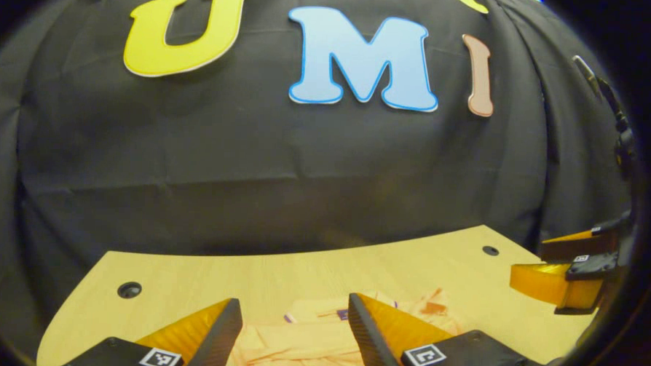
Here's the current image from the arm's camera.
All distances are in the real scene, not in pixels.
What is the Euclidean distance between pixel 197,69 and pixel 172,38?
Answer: roughly 14.3cm
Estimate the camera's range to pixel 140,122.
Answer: roughly 40.2cm
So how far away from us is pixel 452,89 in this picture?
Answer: roughly 55.5cm
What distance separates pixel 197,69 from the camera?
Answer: roughly 42.0cm
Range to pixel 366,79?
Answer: roughly 50.9cm
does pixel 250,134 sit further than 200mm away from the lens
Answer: yes
